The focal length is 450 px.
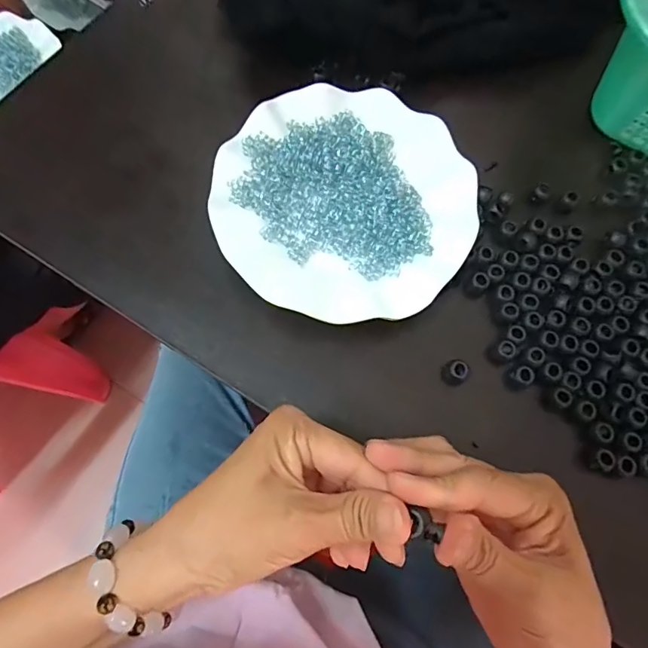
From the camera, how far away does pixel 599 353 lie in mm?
305

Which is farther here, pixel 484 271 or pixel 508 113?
pixel 508 113

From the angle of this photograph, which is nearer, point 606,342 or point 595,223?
point 606,342

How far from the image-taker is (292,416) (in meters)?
0.22

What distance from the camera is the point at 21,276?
68.2 centimetres

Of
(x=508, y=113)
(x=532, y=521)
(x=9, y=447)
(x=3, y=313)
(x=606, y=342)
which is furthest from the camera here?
(x=9, y=447)

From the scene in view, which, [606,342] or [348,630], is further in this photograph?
[348,630]

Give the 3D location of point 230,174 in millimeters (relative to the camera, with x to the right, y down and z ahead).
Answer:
(-67, -107, 323)

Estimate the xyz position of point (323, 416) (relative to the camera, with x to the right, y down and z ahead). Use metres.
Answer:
(0.000, 0.064, 0.312)

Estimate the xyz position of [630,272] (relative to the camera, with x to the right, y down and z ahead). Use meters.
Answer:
(0.221, -0.037, 0.327)

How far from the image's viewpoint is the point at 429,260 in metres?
0.32

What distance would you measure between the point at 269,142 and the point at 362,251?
0.11m

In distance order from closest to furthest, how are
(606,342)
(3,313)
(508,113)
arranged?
(606,342), (508,113), (3,313)

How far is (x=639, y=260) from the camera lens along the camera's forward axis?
33.0 centimetres

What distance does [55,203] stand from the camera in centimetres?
35.8

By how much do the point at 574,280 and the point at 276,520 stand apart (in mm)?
263

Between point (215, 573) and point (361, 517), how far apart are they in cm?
6.6

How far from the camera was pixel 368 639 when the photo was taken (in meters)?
0.34

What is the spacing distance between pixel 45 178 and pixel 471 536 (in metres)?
0.39

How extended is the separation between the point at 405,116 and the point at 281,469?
0.904 ft

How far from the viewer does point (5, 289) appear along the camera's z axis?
67.3 centimetres

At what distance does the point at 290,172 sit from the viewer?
0.33 meters

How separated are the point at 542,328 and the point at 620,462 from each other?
95 mm
